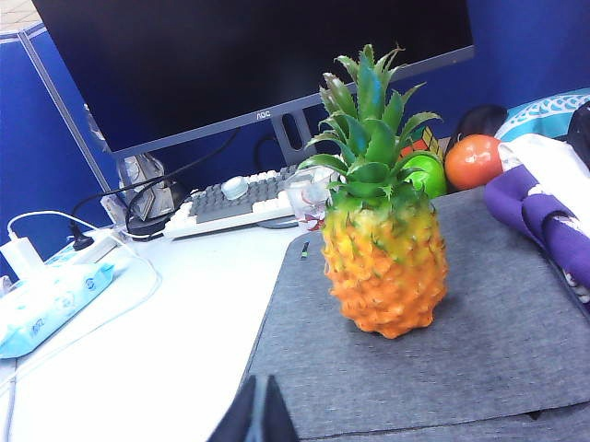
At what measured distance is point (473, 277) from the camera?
0.386 m

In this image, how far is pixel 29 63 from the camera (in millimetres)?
898

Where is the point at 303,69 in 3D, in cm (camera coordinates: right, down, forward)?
(0.5, -22.1, 61.7)

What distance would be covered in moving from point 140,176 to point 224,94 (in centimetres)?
28.6

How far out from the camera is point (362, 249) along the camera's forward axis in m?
0.318

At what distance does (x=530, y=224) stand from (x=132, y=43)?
0.618 m

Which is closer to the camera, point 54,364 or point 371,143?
point 371,143

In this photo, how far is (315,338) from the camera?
0.387 metres

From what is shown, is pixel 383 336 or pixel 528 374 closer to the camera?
pixel 528 374

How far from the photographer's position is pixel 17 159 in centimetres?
84.8

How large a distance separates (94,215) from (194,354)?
26.65 inches

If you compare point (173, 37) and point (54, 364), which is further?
point (173, 37)

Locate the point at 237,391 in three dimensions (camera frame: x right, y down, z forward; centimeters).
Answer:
(-5.7, 15.5, 37.9)

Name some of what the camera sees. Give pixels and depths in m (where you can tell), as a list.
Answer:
- green apple [426, 174]
- pineapple [384, 261]: 0.314 m
- gray bag [442, 350]: 0.328 m
- orange fruit [472, 161]: 0.518 m

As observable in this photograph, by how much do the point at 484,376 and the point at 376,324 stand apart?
0.287 ft

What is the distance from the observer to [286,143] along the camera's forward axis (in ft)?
2.572

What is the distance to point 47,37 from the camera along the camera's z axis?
89.8cm

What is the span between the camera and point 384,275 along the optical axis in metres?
0.318
